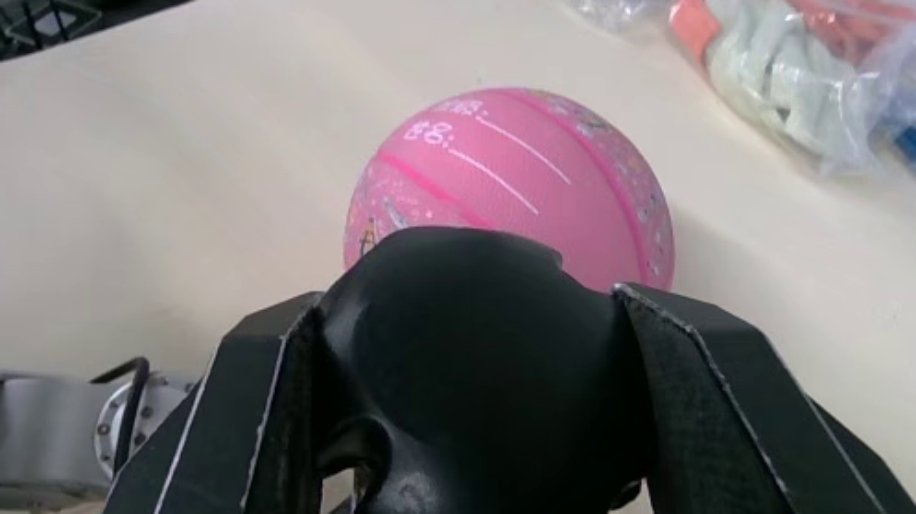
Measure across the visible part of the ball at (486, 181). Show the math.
True span ≈ 15.7 cm
Edge pixels: (366, 170), (665, 199)
Span in pixels = √((665 - 366)² + (199 - 170)²) = 300 px
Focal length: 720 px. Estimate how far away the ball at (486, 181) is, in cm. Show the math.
Depth = focal length · true span / span in pixels = 720 · 15.7 / 300 = 37.7 cm
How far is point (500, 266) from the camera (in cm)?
9.2
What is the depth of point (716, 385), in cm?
6.7
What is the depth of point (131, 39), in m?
0.771
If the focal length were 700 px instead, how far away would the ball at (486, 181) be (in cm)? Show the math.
Depth = focal length · true span / span in pixels = 700 · 15.7 / 300 = 36.6 cm
